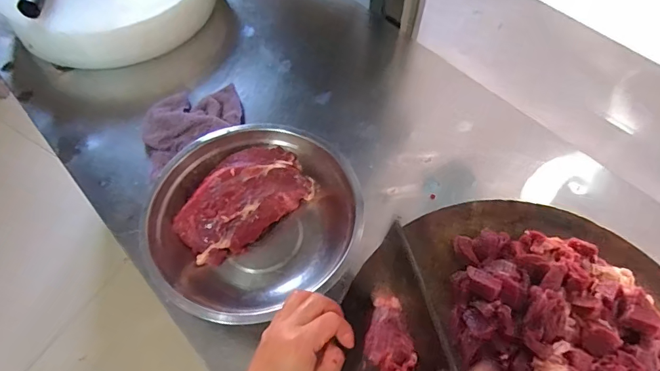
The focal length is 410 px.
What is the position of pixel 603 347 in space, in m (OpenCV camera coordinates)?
(0.269, 0.159, 0.406)

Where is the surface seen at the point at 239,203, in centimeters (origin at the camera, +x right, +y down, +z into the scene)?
(-11.7, 2.3, 53.8)

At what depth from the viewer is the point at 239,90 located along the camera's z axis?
698mm

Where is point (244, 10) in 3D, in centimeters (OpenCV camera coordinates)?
(-16.9, -34.7, 82.0)

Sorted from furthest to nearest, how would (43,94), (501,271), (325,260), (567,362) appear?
1. (43,94)
2. (325,260)
3. (501,271)
4. (567,362)

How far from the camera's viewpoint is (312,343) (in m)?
0.356

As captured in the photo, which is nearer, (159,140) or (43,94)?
(159,140)

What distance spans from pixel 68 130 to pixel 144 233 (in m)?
0.308

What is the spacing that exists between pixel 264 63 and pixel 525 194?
48.8 centimetres

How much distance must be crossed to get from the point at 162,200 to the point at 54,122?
0.317 metres

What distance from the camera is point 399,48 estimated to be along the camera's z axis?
32.91 inches

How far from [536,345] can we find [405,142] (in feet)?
1.871

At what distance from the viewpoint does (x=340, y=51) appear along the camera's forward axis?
2.842 feet

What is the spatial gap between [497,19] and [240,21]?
0.622 metres

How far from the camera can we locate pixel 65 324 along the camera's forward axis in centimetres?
129.7

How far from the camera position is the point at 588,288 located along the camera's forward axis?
44.0 cm

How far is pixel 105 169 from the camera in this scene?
0.628m

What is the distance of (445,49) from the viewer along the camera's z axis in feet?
3.143

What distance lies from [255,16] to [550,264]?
2.220ft

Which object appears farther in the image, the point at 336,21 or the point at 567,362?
the point at 336,21

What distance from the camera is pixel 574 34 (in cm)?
104.8

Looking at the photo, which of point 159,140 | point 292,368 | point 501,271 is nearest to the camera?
point 292,368

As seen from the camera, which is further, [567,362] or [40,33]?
[40,33]
